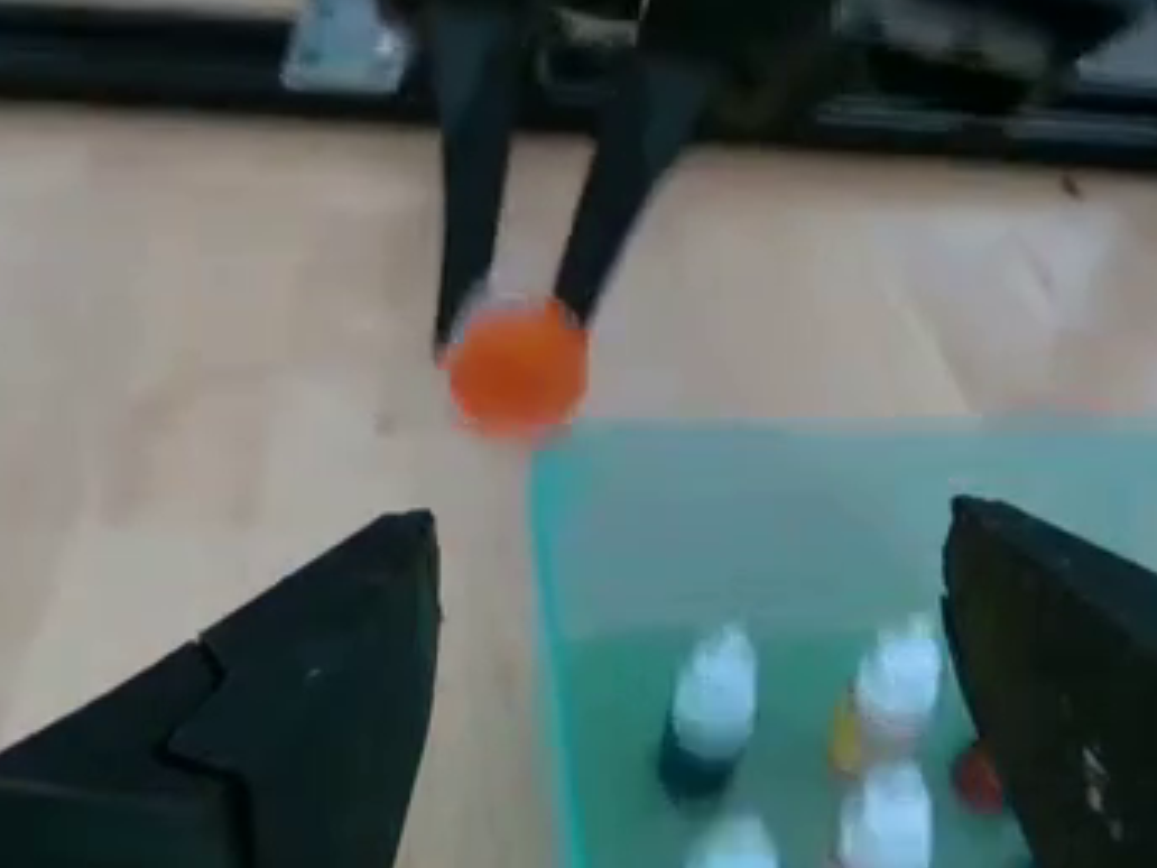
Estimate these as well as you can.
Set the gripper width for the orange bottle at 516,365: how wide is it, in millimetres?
22 millimetres

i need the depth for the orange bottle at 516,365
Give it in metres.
0.158 metres

